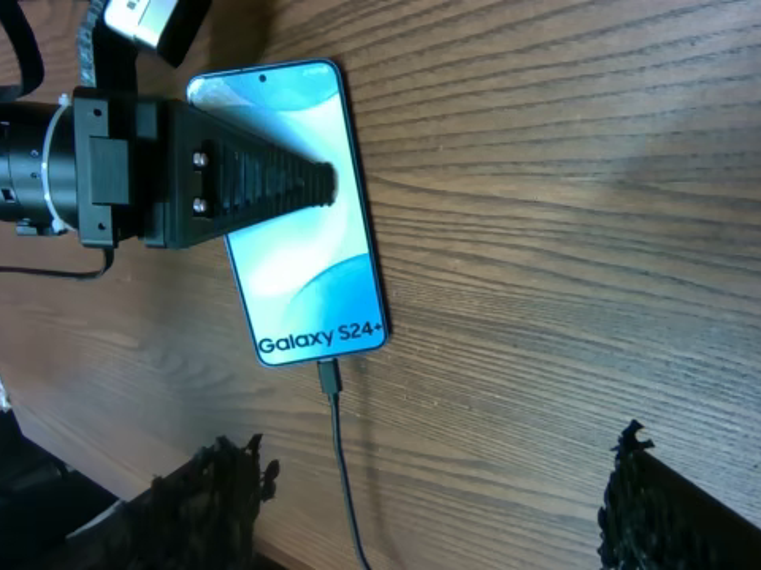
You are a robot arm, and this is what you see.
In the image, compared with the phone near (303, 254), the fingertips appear lower.
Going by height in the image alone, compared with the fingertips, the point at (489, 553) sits lower.
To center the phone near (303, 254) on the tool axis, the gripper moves 3.0 in to the left and 1.3 in down.
